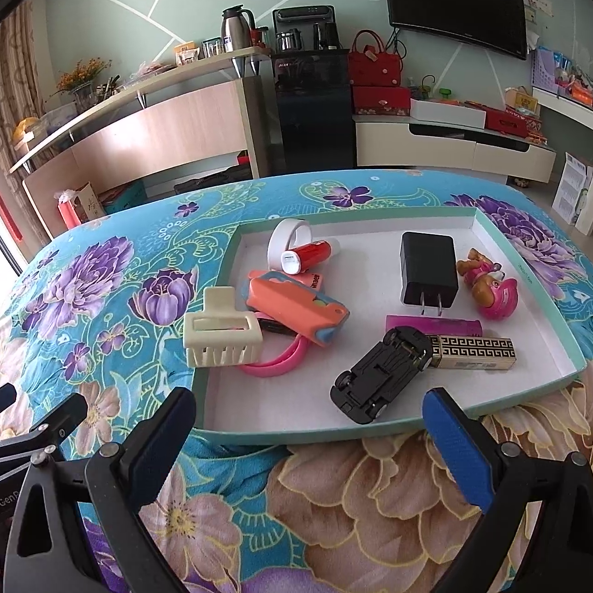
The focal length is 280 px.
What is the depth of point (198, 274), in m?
0.30
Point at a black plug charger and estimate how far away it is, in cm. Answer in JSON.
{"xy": [429, 270], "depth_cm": 18.3}
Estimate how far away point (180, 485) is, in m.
0.15
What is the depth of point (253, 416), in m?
0.18
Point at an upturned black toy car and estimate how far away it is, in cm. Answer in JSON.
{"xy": [378, 376], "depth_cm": 16.4}
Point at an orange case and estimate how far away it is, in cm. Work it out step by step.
Position in the image: (295, 312)
Opposite edges: (249, 280), (338, 329)
Size in pixels = √((338 − 249)² + (329 − 280)²) = 102 px
True size ≈ 7.1 cm
Depth = focal length × true size ÷ size in pixels = 280 × 7.1 ÷ 102 = 19.5 cm
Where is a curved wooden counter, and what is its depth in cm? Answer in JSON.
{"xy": [147, 132], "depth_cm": 110.8}
